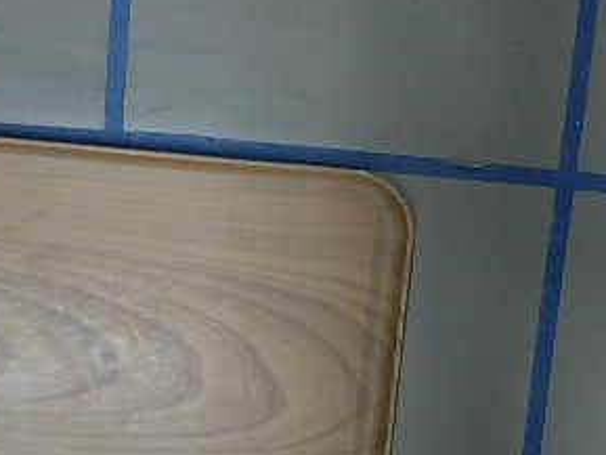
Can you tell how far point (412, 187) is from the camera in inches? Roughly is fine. 21 in
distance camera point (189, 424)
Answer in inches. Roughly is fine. 21 in
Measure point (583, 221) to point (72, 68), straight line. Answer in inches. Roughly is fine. 11 in
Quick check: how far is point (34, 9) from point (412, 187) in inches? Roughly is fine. 9 in
